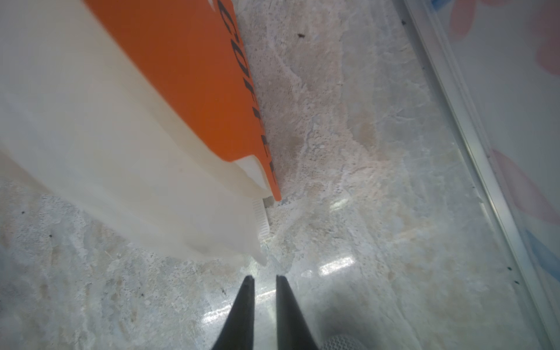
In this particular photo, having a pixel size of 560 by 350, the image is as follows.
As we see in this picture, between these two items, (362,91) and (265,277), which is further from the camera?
(265,277)

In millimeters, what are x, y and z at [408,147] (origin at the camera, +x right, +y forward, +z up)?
(95, 129, 17)

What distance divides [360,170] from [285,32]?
0.333ft

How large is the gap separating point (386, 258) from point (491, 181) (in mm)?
118

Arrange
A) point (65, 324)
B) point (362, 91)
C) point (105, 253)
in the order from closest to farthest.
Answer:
point (362, 91), point (105, 253), point (65, 324)

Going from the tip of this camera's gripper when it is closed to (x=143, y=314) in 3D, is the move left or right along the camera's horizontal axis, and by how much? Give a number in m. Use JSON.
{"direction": "left", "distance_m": 0.111}

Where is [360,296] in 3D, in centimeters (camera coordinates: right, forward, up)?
(7.2, 14.8, -8.6)

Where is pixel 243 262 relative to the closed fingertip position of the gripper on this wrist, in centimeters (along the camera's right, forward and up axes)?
(-1.6, 6.5, -1.6)

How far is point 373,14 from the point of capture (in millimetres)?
122

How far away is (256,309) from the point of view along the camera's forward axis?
0.534ft

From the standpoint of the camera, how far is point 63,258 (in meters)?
0.188

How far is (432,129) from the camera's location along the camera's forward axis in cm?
12.6

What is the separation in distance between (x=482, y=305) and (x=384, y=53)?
0.569 feet

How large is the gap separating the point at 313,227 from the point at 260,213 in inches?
1.63

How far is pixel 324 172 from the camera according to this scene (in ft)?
0.458

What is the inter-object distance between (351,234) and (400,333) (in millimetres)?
80

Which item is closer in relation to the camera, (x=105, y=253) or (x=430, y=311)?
(x=430, y=311)

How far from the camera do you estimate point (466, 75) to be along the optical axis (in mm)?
153

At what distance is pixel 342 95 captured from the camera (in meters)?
0.131

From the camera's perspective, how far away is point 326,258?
14.8 cm

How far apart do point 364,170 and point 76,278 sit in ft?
0.897

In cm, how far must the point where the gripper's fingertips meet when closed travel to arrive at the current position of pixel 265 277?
6.9

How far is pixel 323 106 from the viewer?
13.4 cm

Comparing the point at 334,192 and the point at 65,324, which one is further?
the point at 65,324

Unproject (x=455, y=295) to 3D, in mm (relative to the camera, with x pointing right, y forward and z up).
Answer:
(134, 137, -79)

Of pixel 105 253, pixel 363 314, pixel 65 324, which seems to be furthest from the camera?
pixel 65 324

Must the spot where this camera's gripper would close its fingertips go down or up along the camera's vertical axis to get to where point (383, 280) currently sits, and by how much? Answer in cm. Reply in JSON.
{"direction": "down", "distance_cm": 2.2}
